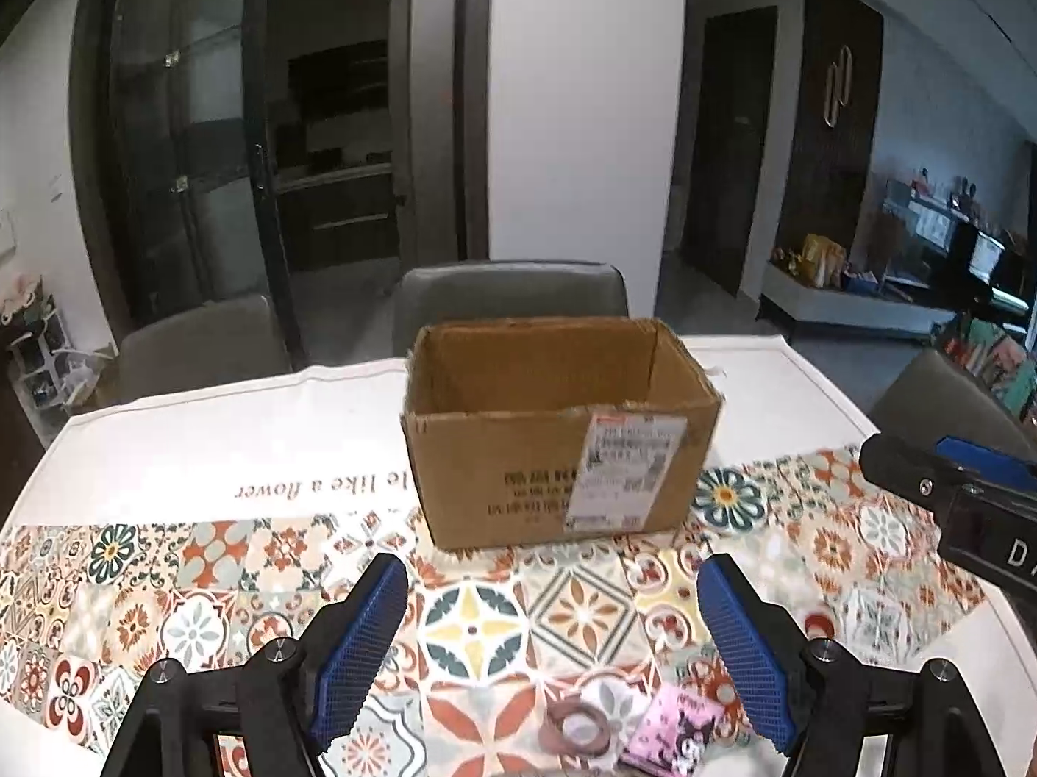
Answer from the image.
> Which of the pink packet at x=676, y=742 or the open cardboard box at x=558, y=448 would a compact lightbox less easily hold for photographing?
the open cardboard box
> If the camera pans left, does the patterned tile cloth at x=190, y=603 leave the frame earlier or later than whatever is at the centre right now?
later
